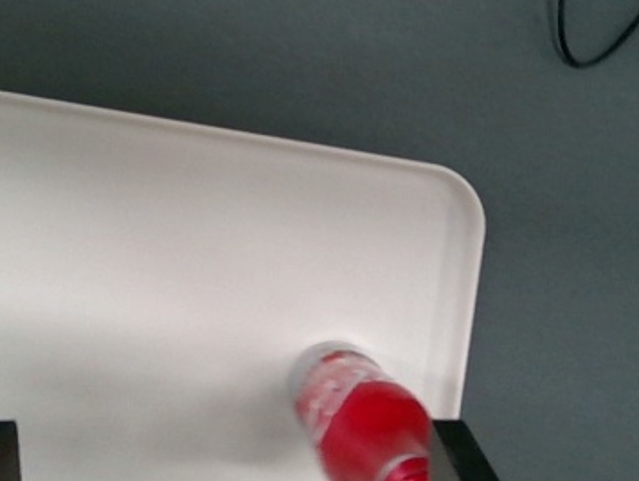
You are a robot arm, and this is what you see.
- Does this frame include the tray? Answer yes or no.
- yes
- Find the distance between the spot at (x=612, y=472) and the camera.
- 0.431 metres
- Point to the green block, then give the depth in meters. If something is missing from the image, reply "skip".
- skip
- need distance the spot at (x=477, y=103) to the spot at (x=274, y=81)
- 0.121 metres
